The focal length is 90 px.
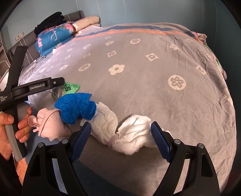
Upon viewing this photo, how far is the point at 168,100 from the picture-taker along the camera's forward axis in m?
0.155

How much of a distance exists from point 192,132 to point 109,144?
0.414ft

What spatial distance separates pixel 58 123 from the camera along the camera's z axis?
12.1cm

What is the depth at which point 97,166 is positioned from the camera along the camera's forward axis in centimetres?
10.1

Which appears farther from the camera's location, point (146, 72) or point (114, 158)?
point (146, 72)

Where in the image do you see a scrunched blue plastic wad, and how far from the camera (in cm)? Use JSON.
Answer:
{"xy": [76, 107], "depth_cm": 14.2}

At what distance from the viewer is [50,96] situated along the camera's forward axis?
230mm

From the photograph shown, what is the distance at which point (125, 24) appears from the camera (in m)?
0.562

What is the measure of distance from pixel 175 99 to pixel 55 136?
0.720 feet

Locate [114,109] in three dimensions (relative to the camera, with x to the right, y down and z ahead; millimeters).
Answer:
(-12, 21, 165)

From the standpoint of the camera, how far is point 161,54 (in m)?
0.251

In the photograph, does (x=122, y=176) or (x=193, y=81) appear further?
(x=193, y=81)

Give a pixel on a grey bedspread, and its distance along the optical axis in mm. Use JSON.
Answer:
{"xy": [150, 63], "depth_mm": 235}

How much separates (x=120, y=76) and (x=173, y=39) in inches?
13.33

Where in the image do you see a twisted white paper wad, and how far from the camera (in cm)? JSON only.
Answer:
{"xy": [125, 134], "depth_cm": 11.0}

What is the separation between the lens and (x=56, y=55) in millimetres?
526

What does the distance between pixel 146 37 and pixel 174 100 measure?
352 millimetres

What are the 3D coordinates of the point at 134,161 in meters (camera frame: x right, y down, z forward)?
(0.017, 0.084, 0.101)

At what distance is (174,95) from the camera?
15.9 centimetres

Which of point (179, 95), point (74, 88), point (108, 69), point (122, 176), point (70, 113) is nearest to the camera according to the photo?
point (122, 176)
